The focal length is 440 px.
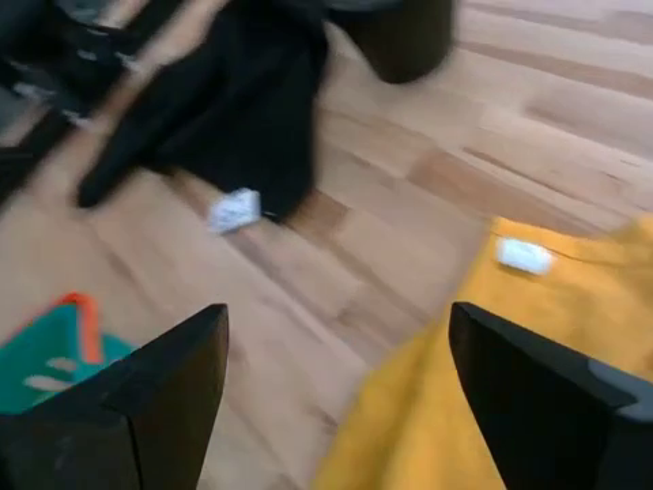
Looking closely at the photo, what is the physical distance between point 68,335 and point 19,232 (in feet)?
0.970

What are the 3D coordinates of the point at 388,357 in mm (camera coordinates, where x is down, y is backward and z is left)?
(75, -298, -41)

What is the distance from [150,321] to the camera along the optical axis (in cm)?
40.3

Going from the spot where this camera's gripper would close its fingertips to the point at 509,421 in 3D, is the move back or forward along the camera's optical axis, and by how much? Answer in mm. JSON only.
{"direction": "back", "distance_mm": 27}

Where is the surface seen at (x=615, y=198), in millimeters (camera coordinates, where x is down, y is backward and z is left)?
(-31, -301, -190)

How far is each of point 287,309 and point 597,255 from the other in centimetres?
21.8

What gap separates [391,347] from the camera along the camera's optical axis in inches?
12.32

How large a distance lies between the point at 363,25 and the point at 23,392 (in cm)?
41.6

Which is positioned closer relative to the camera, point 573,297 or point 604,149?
point 573,297

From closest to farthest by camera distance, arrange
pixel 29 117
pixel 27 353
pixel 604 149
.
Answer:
pixel 604 149
pixel 27 353
pixel 29 117

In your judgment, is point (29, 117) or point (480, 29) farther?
point (29, 117)

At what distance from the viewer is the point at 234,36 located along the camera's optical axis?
18.67 inches

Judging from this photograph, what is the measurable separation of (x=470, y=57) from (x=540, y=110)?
0.286 ft

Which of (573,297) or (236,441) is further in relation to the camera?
(236,441)

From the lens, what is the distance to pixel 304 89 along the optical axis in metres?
0.435

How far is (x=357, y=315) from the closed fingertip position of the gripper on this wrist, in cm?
22.6

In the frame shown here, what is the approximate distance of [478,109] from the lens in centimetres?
37.0

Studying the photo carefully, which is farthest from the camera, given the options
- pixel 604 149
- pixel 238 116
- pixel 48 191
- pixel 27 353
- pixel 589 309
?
pixel 48 191

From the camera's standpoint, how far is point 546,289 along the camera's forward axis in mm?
279

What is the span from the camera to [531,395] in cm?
7.6

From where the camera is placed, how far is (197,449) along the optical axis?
8.4 centimetres

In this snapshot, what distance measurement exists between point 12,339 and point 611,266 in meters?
0.427

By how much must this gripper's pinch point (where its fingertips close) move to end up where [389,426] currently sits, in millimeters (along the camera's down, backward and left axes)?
(94, -167, -35)

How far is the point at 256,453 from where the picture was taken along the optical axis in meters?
0.314

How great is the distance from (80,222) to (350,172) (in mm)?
338

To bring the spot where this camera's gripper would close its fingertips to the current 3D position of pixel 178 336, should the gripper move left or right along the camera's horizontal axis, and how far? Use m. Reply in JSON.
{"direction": "left", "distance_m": 0.033}

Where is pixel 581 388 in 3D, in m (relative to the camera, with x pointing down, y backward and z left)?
(0.021, -0.066, -0.037)
